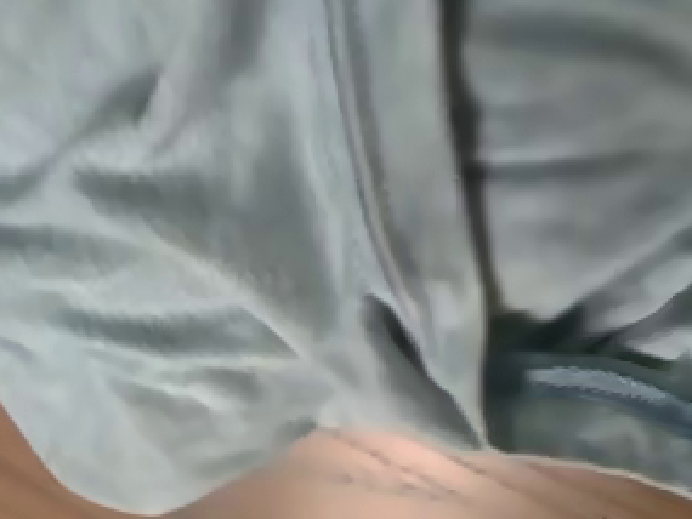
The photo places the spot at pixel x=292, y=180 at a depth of 17 centimeters.
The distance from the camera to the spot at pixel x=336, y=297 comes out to 17 centimeters.
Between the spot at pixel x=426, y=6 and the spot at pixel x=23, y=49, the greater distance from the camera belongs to the spot at pixel x=23, y=49.
